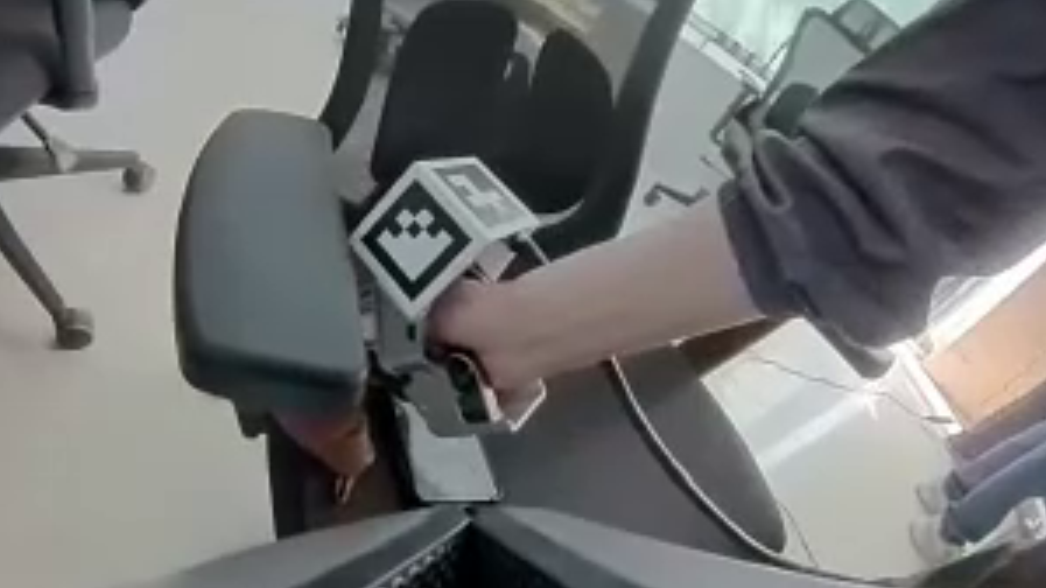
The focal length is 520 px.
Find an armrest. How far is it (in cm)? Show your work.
Pixel: (267, 274)
Edge pixels: (176, 264), (351, 264)
Size in the image = 351 - 176 = 175 px
True size ≈ 7.8 cm
Depth = focal length * true size / size in the image = 520 * 7.8 / 175 = 23.2 cm
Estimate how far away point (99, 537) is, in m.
0.575
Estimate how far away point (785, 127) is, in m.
1.879
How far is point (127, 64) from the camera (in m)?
1.267
